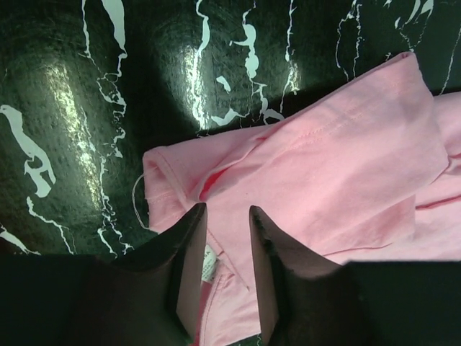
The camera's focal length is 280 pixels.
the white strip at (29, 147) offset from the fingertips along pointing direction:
2 centimetres
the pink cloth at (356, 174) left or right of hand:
right
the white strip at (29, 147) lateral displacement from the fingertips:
left: 10 centimetres
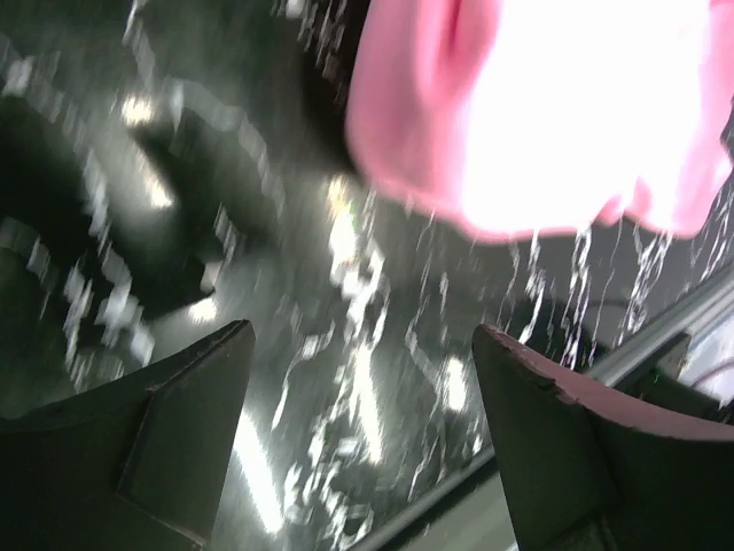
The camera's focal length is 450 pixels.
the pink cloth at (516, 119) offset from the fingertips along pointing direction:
5 centimetres
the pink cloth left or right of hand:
right
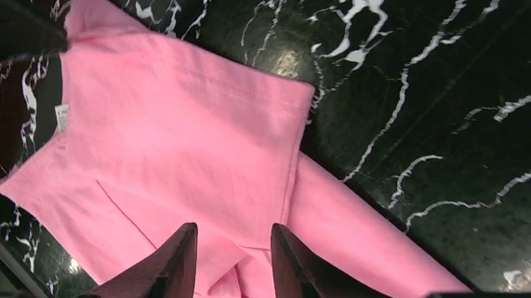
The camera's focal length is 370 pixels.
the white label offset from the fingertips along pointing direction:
17 centimetres
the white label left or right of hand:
left
